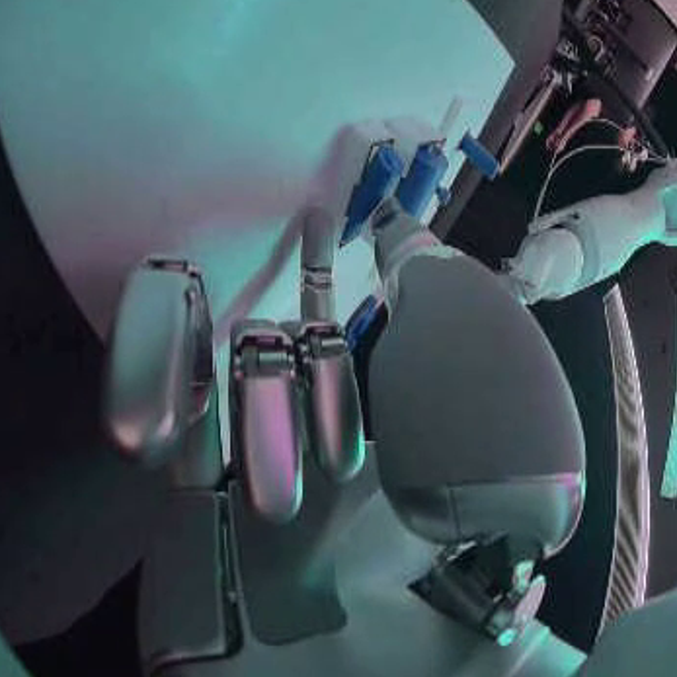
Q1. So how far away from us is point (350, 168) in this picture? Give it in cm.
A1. about 10.8cm

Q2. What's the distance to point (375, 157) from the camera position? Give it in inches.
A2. about 3.9in

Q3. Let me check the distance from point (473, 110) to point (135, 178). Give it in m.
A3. about 0.265m

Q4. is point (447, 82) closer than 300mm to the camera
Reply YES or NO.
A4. YES

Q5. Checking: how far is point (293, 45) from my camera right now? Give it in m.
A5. about 0.056m

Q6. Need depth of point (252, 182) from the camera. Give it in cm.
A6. about 8.3cm

